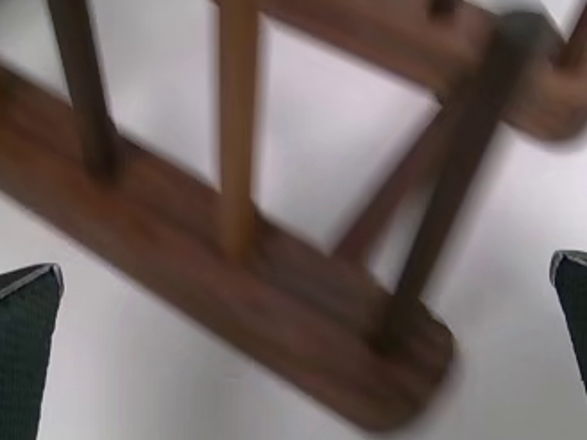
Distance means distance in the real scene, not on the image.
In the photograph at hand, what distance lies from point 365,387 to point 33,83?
11.3cm

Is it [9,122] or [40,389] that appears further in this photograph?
[9,122]

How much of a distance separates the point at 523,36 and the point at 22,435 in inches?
3.06

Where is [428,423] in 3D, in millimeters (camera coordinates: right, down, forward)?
(28, 43, 151)

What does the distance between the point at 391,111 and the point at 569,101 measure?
1.89 inches

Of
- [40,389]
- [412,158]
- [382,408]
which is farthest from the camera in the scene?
[412,158]

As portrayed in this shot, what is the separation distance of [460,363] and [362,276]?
0.029 m

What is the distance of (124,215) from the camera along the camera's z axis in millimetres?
159

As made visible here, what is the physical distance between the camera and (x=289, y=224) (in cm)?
17.8

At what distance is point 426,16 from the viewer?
213mm

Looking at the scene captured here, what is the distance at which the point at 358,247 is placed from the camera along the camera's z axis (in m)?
0.173

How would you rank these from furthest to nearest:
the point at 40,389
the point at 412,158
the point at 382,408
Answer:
the point at 412,158 > the point at 382,408 > the point at 40,389

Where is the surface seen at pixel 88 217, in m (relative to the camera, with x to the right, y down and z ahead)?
(-0.047, -0.001, 0.159)

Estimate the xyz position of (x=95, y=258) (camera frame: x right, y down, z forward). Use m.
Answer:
(-0.048, 0.009, 0.170)

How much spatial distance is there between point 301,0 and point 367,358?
12.2 cm

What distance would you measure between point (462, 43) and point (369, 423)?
4.56 inches

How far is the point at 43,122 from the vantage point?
17.3cm

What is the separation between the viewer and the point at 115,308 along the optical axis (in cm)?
16.2

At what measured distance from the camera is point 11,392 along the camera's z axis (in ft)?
0.260

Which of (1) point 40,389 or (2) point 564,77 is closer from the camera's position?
(1) point 40,389

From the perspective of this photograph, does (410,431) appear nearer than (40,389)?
No

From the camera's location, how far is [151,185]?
6.46 inches

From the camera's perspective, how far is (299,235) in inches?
6.30
